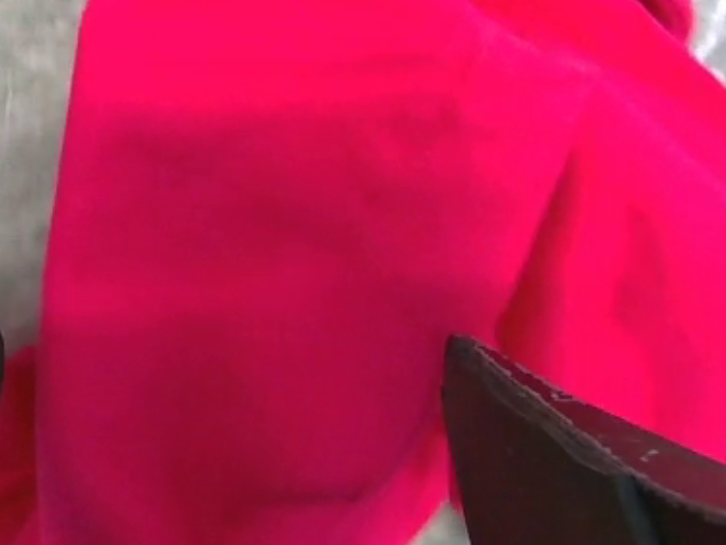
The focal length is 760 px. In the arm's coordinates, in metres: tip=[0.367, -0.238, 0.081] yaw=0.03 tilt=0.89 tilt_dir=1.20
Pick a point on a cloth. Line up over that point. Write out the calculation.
Cloth: at (384, 117)
Where the gripper would land: (213, 345)
Offset right in the image ≈ 0.029 m
Offset up in the image ≈ 0.045 m
Image right, in the arm's axes = (cos(yaw), sin(yaw)) = (cos(0.03), sin(0.03)) = (1.000, 0.030)
Image up, in the arm's axes = (-sin(yaw), cos(yaw)) = (-0.030, 1.000)
Move = offset right × image right + offset up × image up = 0.029 × (1.000, 0.030) + 0.045 × (-0.030, 1.000) = (0.028, 0.046) m
Target = tip + move = (0.367, -0.238) + (0.028, 0.046) = (0.395, -0.192) m
Distance to move = √(0.028² + 0.046²) = 0.054 m
Lined up before moving (within 0.02 m)? 0.054 ≥ 0.02, so no
